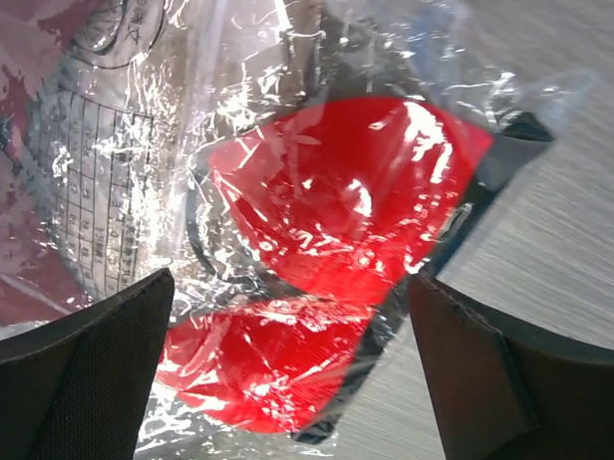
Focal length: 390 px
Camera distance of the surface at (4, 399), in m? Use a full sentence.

The distance between the camera and the surface at (4, 399) comes out to 0.060 m.

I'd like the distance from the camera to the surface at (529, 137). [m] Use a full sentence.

The camera sees the surface at (529, 137) at a depth of 0.199 m.

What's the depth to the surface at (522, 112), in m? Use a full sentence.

The picture puts the surface at (522, 112) at a depth of 0.195 m.

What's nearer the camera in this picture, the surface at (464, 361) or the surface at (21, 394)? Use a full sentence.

Between the surface at (464, 361) and the surface at (21, 394), the one more in the foreground is the surface at (21, 394).

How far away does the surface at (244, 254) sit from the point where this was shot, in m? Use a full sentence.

The surface at (244, 254) lies at roughly 0.214 m from the camera.

